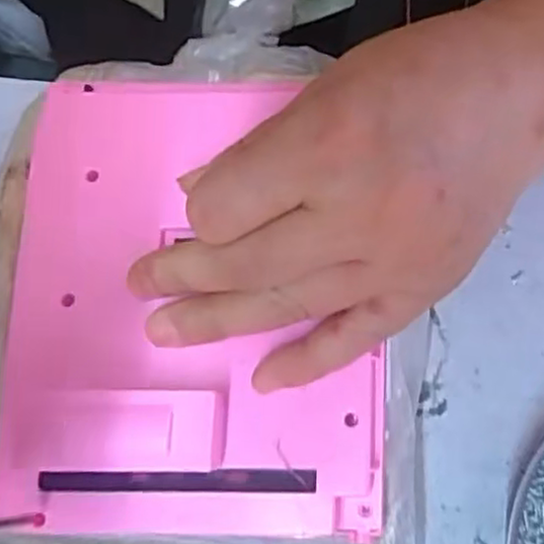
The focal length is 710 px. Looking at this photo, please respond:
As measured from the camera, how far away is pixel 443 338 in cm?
28.6

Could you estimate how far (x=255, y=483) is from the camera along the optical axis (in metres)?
0.232

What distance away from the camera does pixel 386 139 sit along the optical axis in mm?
190

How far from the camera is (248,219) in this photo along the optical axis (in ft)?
0.661

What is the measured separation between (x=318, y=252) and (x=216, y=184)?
0.113 feet

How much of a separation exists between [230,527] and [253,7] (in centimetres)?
19.5

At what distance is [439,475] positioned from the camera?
0.913 feet

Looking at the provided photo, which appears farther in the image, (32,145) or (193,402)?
(32,145)

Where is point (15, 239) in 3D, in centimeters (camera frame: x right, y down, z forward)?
(-9.1, -1.2, 27.6)

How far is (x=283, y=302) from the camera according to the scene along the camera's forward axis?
0.718 ft

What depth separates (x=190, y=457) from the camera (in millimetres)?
222

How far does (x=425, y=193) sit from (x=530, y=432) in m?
0.134

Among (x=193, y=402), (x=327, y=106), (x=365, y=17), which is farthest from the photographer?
(x=365, y=17)

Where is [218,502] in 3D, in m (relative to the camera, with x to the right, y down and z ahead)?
(-0.016, 0.073, 0.235)

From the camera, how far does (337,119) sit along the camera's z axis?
0.191 metres

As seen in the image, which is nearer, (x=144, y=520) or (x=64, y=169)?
(x=144, y=520)

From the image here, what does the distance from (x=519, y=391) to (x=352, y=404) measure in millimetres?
89

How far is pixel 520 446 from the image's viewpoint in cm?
27.4

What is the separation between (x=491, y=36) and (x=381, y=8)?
16.3 cm

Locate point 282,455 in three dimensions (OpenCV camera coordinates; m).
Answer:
(0.004, 0.058, 0.231)

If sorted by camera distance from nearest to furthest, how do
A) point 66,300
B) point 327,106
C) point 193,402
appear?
1. point 327,106
2. point 193,402
3. point 66,300

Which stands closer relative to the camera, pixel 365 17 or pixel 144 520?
pixel 144 520

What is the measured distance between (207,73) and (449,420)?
17.0 cm
